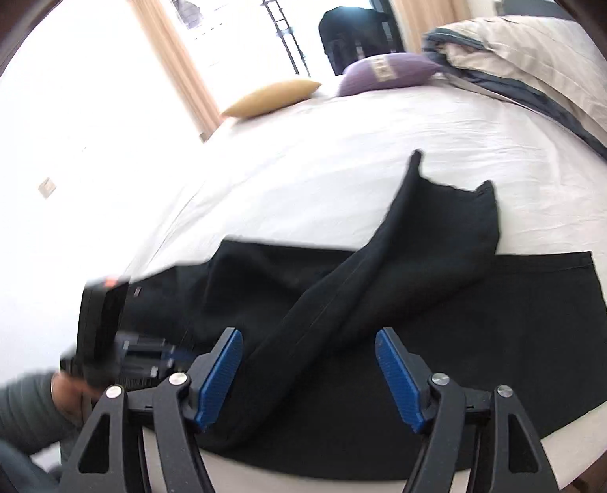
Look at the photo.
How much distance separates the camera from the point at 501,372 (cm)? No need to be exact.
13 cm
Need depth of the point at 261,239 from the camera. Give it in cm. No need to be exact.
36 cm
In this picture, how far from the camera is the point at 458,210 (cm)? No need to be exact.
24 cm
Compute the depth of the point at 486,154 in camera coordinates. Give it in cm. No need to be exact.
34 cm
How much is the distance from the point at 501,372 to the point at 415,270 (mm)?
130 mm
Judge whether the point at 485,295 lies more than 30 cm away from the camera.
no
